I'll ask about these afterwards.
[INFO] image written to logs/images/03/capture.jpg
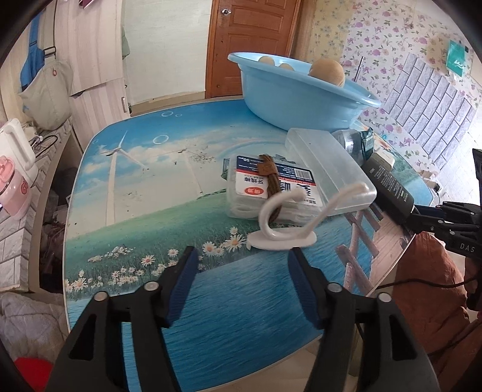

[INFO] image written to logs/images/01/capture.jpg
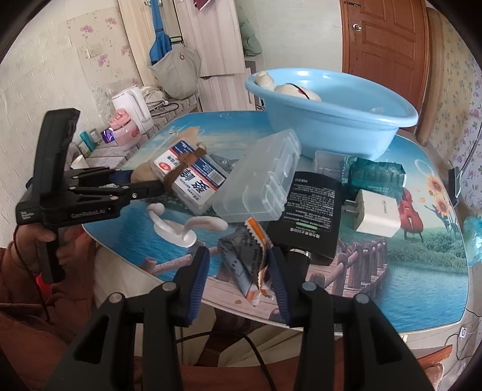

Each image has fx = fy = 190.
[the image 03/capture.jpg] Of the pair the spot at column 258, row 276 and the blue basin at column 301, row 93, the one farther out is the blue basin at column 301, row 93.
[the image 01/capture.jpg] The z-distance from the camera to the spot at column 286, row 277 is 0.09 meters.
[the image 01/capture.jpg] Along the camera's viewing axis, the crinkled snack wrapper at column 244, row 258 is 0.13 meters out.
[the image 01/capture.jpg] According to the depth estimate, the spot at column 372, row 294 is 0.11 meters from the camera.
